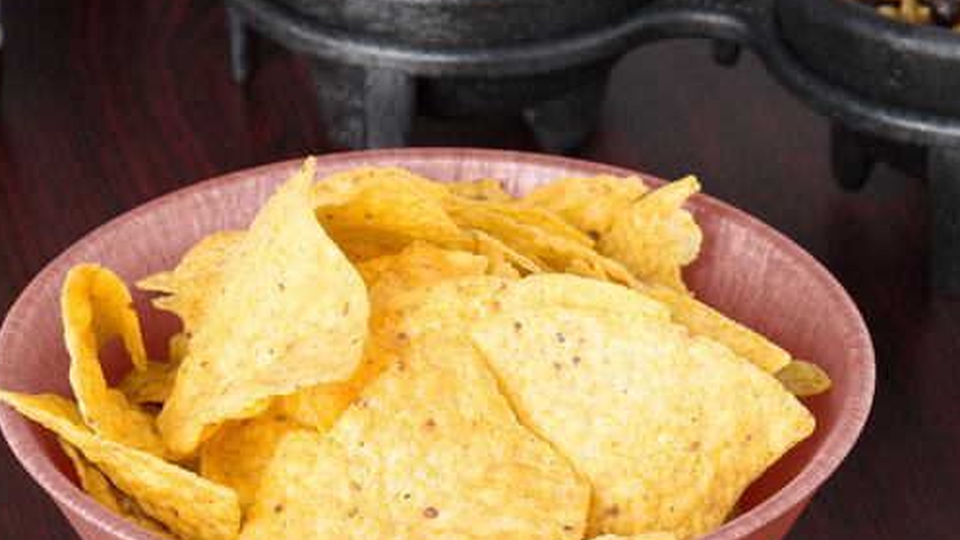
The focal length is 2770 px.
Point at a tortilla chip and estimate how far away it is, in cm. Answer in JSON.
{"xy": [419, 482], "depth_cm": 63.5}
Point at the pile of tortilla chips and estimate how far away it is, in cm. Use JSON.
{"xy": [430, 386], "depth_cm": 64.6}
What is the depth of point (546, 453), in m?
0.641
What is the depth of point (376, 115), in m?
0.831
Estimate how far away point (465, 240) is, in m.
0.688
